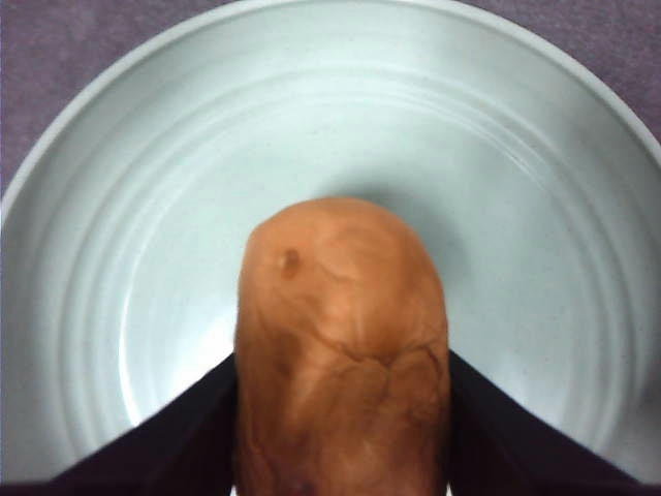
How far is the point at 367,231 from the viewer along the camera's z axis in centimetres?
9.9

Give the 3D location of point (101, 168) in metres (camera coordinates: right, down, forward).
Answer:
(-0.066, -0.022, 0.131)

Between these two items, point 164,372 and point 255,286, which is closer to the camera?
point 255,286

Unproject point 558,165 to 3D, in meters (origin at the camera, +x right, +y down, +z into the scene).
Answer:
(0.062, -0.023, 0.132)

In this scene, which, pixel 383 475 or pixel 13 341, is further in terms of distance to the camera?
pixel 13 341

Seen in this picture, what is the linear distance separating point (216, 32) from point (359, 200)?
6.2 centimetres

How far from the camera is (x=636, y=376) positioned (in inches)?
5.24

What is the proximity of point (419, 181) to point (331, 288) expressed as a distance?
6.1 cm

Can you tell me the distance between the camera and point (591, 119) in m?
0.125

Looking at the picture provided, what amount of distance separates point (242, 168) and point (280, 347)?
0.067m

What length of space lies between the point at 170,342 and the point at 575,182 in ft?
0.409

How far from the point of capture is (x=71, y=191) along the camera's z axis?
0.130 meters

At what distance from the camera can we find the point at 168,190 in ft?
0.449

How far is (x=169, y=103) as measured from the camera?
13.2 cm

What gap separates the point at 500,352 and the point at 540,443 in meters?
0.060

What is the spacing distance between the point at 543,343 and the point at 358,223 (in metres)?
0.073

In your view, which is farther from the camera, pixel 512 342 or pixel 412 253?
pixel 512 342

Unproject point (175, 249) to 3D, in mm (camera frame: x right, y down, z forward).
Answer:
(-48, 1, 138)

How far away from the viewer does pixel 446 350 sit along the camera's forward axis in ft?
0.324

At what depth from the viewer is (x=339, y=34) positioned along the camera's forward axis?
131mm

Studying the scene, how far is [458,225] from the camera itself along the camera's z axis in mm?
137
